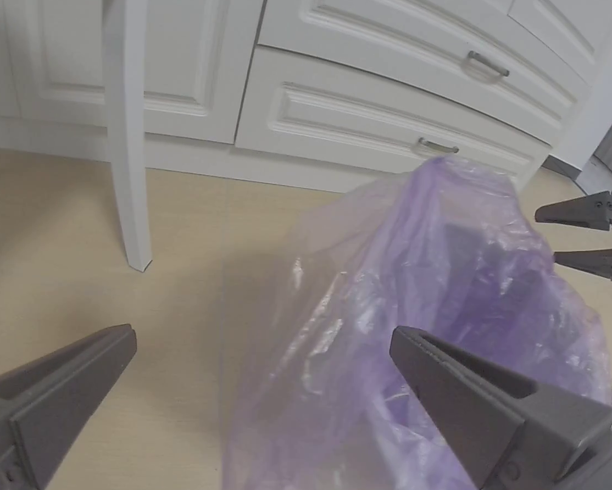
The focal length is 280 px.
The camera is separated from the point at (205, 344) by 0.331 metres.
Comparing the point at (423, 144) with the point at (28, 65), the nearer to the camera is the point at (28, 65).
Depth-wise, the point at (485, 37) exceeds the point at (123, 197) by 0.111 metres.
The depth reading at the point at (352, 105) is 0.445 metres.
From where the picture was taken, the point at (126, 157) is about 0.215 metres away.
